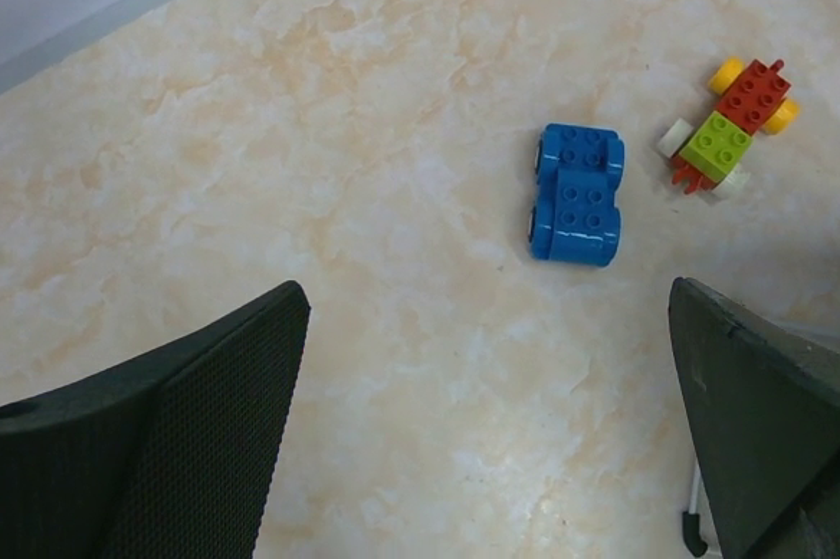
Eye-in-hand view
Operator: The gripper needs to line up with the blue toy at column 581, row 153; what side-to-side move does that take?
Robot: right 0.063 m
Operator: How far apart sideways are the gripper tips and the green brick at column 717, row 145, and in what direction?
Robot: right 0.147 m
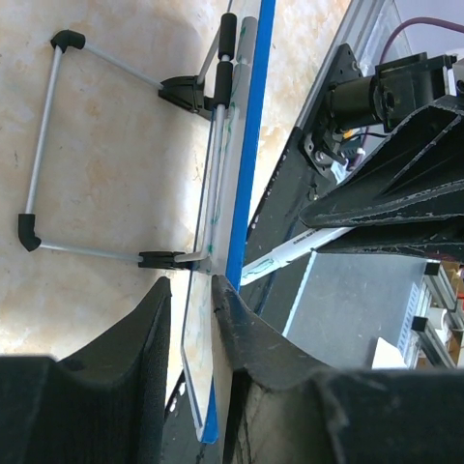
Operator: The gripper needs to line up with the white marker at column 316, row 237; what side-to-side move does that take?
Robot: right 0.059 m
